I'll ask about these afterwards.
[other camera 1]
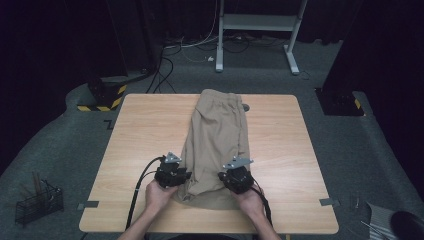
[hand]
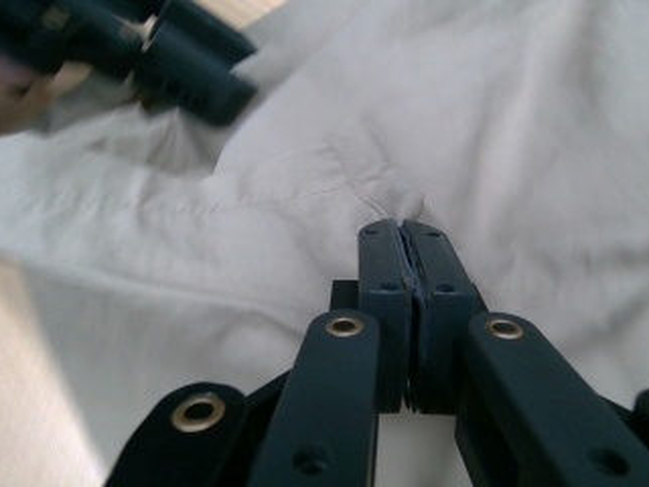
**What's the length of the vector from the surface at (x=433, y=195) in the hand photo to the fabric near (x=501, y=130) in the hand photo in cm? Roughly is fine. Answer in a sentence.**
The distance from the surface at (x=433, y=195) in the hand photo to the fabric near (x=501, y=130) in the hand photo is 4 centimetres.

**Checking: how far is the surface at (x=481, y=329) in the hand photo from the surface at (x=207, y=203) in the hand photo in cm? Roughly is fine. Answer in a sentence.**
The straight-line distance between the surface at (x=481, y=329) in the hand photo and the surface at (x=207, y=203) in the hand photo is 13 centimetres.

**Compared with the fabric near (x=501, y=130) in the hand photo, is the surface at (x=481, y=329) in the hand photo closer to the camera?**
yep

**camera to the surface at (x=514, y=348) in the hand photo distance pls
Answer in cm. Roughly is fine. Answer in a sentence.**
Looking through the camera, the surface at (x=514, y=348) in the hand photo is about 7 centimetres away.

